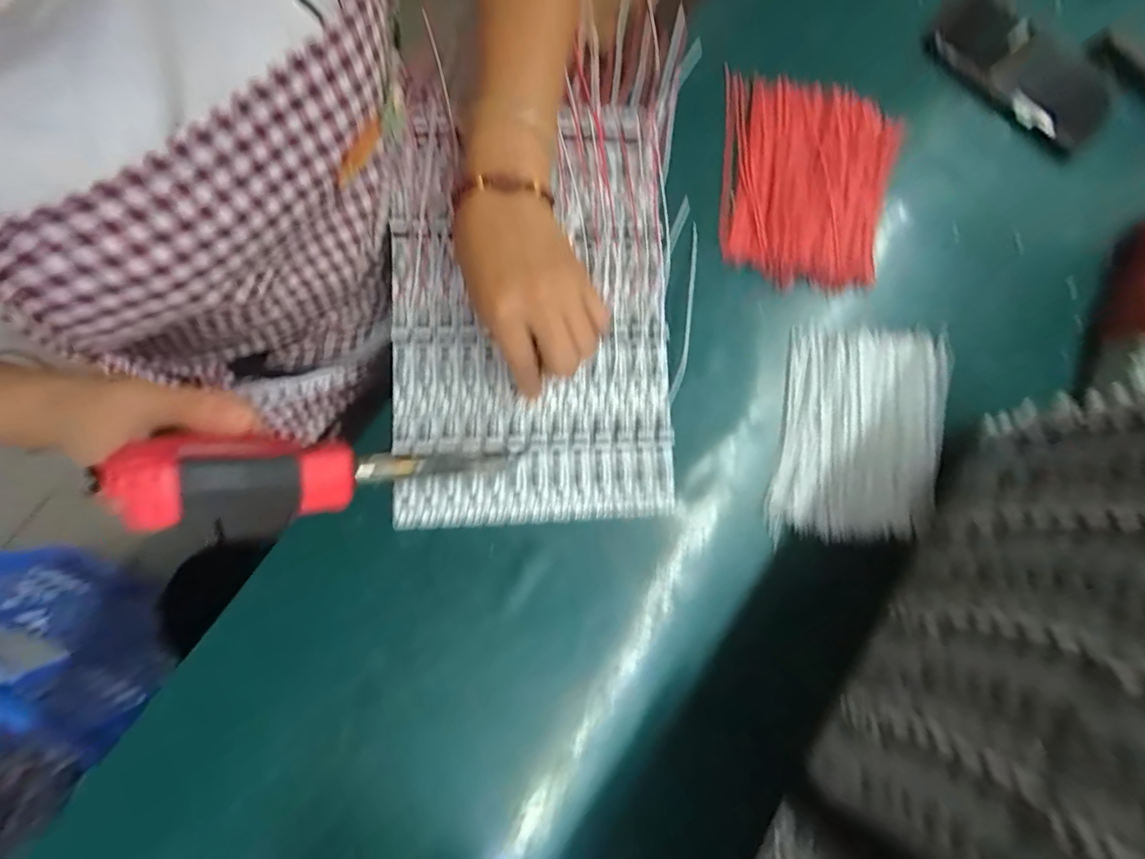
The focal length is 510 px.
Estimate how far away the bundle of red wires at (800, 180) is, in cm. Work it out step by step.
Opposite edges: (784, 77), (784, 286)
True size: about 16.5 cm
Size in the image = 286 - 77 = 209 px
Distance = focal length * true size / size in the image = 510 * 16.5 / 209 = 40.3 cm
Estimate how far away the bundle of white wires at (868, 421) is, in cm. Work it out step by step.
Opposite edges: (857, 328), (857, 539)
True size: about 16.0 cm
Size in the image = 539 - 328 = 211 px
Distance = focal length * true size / size in the image = 510 * 16.0 / 211 = 38.7 cm
